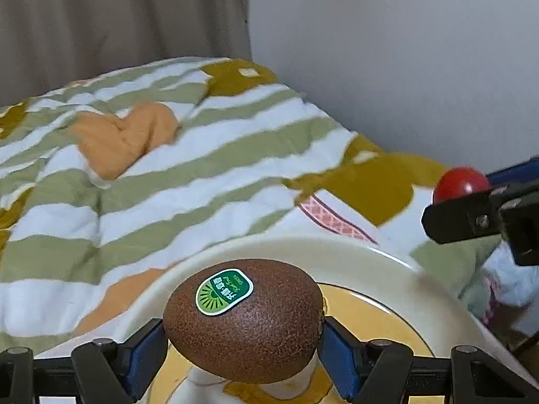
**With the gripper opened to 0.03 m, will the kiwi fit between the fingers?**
no

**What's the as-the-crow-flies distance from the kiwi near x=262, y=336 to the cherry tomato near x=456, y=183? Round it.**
around 0.11 m

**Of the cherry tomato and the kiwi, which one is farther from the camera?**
the cherry tomato

